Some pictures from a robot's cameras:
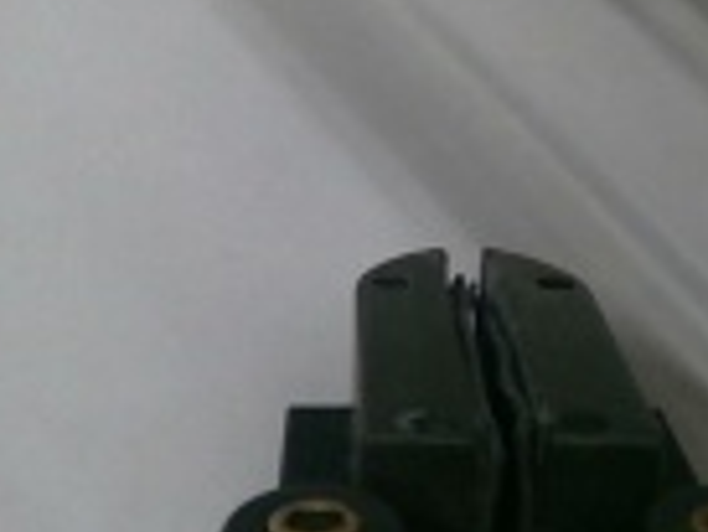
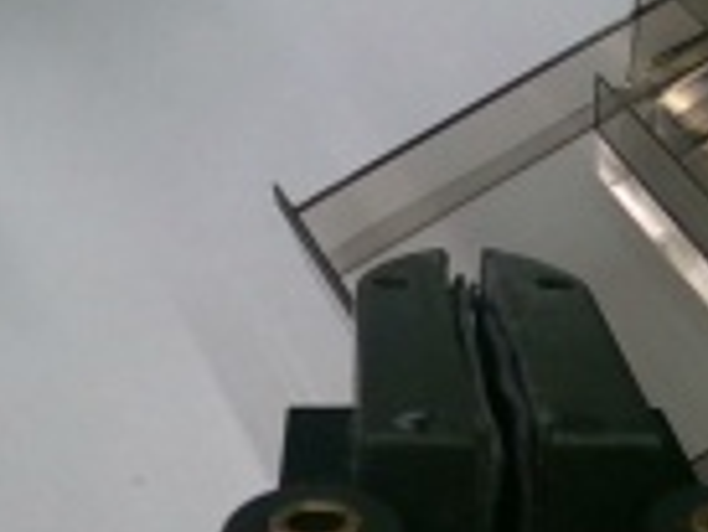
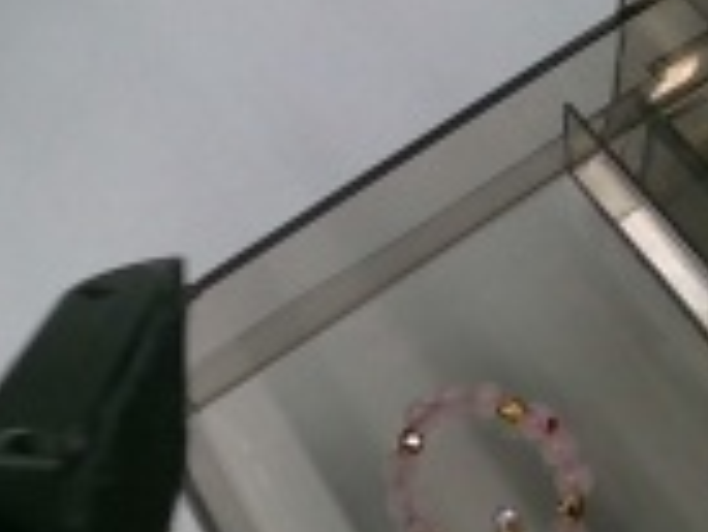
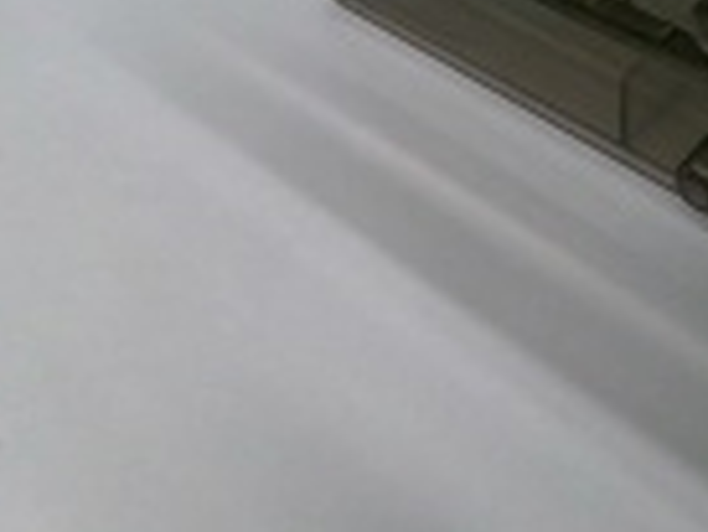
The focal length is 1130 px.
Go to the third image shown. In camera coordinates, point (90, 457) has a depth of 70mm.
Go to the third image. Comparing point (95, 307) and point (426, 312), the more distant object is point (426, 312).
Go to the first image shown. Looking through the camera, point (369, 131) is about 128mm away.
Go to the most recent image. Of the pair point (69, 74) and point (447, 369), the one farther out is point (69, 74).
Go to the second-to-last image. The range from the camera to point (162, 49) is 234mm.
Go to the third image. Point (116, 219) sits 215mm from the camera.
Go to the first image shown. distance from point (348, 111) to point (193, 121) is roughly 18mm
